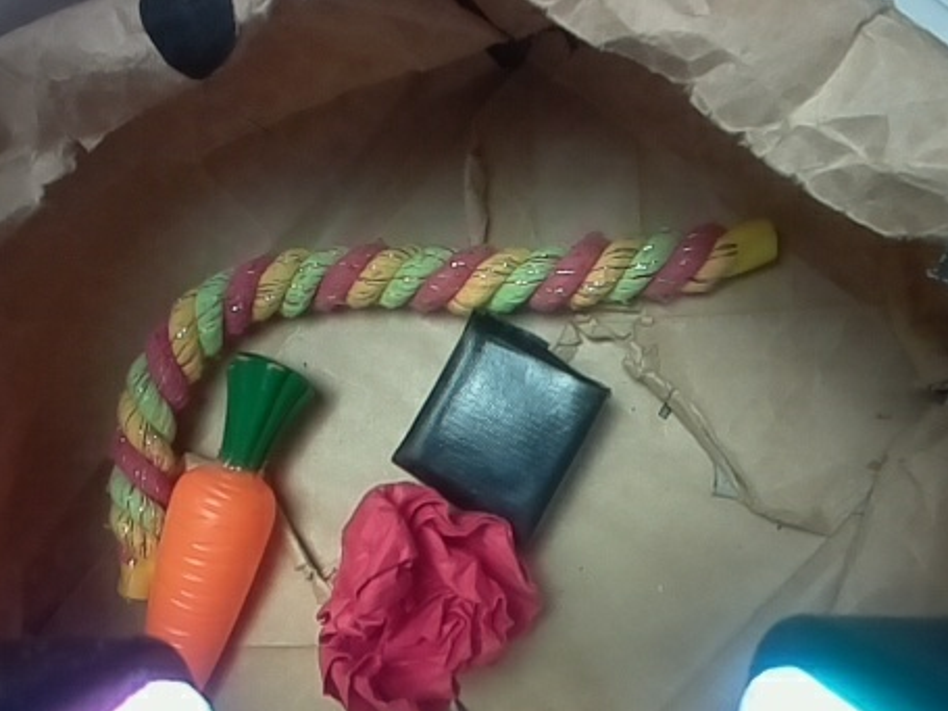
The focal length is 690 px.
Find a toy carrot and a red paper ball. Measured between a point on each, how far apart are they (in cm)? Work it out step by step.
Toy carrot: at (209, 547), depth: about 18.9 cm
Red paper ball: at (426, 603), depth: about 16.4 cm
Gap across the image: about 6.1 cm
Depth gap = 18.9 - 16.4 = 2.5 cm
Straight-line distance = sqrt(gap across the image^2 + depth gap^2) = sqrt(6.1^2 + 2.5^2) = 6.6 cm
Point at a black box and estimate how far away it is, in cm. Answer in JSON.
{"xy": [503, 420], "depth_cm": 17.8}
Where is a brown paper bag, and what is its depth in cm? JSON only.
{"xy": [815, 99], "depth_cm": 9.2}
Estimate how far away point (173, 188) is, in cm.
18.3
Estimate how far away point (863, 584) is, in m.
0.173
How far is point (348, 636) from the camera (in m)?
0.167
